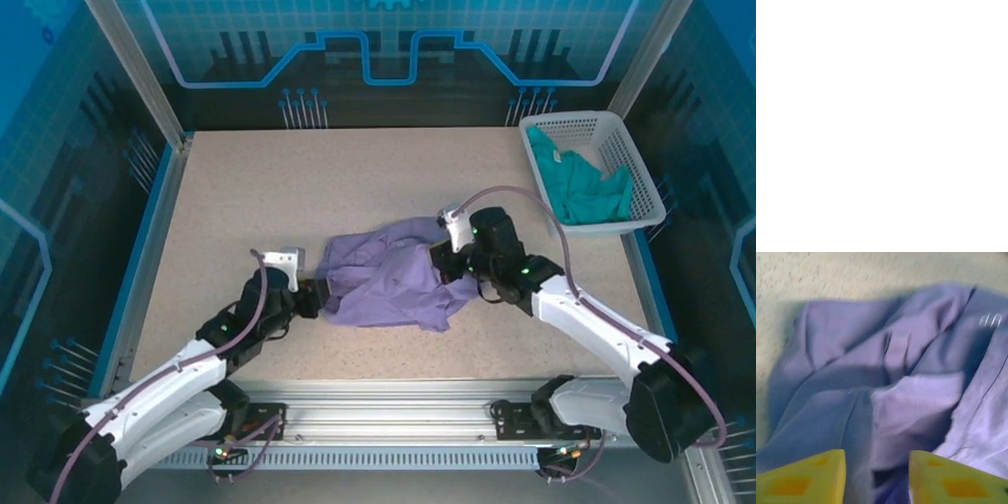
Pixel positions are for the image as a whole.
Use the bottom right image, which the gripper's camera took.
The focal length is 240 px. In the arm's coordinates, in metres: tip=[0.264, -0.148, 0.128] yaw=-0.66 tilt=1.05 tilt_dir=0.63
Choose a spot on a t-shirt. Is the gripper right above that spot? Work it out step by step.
T-shirt: at (923, 382)
Spot straight below the gripper: (852, 471)
Offset right in the image ~ 0.053 m
Offset up in the image ~ 0.064 m
Image right, in the arm's axes = (cos(yaw), sin(yaw)) = (cos(-0.66), sin(-0.66)) = (0.790, -0.613)
Image up, in the arm's axes = (-sin(yaw), cos(yaw)) = (0.613, 0.790)
Move = offset right * image right + offset up * image up = 0.053 * (0.790, -0.613) + 0.064 * (0.613, 0.790) = (0.081, 0.018) m
Target = tip + move = (0.264, -0.148) + (0.081, 0.018) = (0.345, -0.130) m
Length of the move = sqrt(0.081**2 + 0.018**2) = 0.083 m
Lined up (within 0.02 m)? 0.083 >= 0.02, so no
